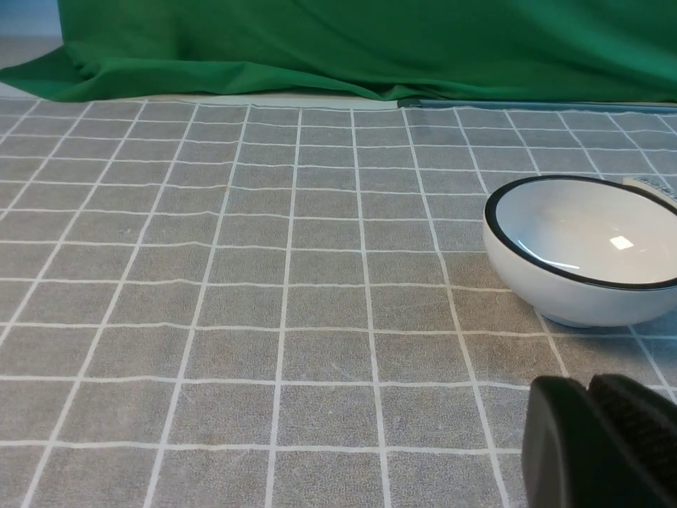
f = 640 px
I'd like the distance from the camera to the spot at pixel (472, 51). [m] 0.61 m
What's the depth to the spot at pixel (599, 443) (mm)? 93 mm
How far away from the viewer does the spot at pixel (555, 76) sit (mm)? 618 mm
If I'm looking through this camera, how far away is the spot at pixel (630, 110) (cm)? 61 cm
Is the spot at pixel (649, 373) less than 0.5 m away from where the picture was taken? Yes
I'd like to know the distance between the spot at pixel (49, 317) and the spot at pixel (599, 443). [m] 0.31 m
